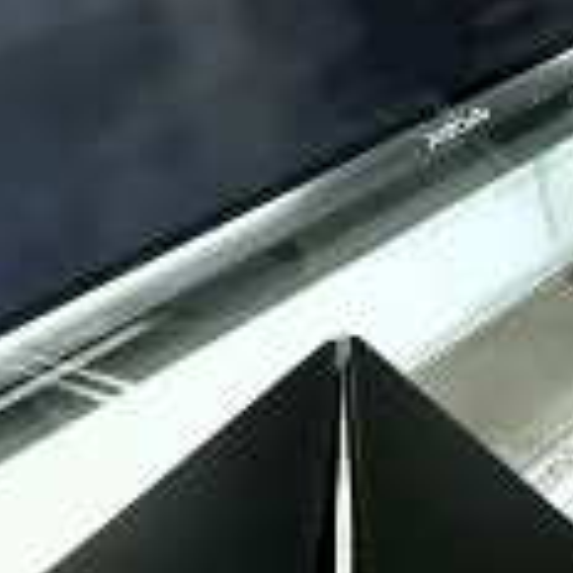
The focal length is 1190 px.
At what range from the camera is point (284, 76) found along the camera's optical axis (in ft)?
1.157

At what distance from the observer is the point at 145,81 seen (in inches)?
12.89

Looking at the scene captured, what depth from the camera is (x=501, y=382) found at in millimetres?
391

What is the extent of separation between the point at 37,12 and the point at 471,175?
0.496ft

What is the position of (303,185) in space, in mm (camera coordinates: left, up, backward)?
(-5, 31, -360)

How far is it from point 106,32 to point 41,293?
0.072m

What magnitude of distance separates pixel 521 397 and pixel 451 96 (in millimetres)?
103

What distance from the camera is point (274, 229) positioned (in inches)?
13.85

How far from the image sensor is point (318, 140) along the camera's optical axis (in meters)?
0.362

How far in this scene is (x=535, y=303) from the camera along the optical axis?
397 millimetres

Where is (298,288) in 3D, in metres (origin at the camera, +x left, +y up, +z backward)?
(-0.004, -0.001, -0.346)

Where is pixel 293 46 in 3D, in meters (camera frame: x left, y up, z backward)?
(-0.002, 0.072, -0.354)

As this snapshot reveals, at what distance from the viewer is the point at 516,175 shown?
0.386m

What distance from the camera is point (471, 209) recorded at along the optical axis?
1.235 ft

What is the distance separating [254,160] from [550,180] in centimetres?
10.8

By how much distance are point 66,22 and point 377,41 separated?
0.105 m

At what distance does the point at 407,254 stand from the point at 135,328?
88 millimetres

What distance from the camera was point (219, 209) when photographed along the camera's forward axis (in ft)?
1.129
